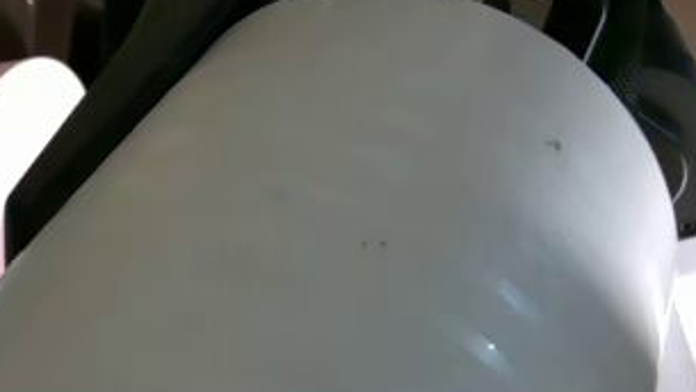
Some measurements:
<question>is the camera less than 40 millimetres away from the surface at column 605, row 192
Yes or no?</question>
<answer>No</answer>
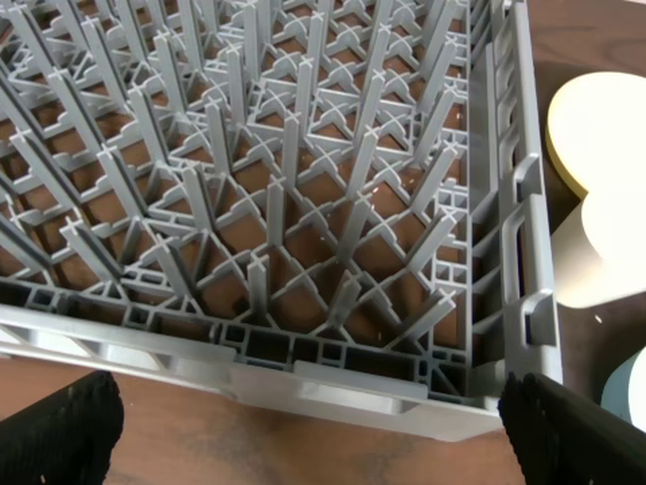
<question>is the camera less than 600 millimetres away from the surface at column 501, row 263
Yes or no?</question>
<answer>Yes</answer>
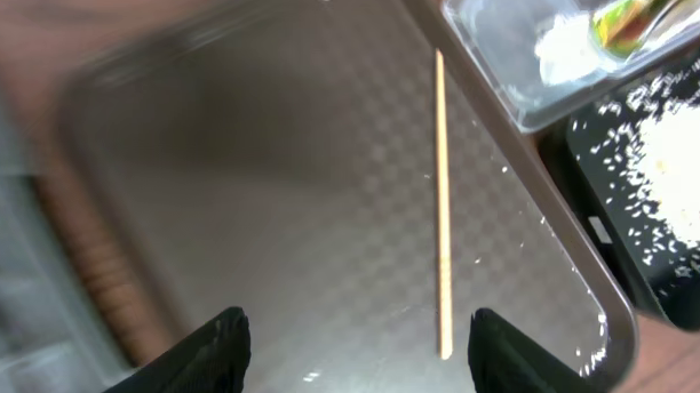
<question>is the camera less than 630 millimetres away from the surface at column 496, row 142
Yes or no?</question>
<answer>Yes</answer>
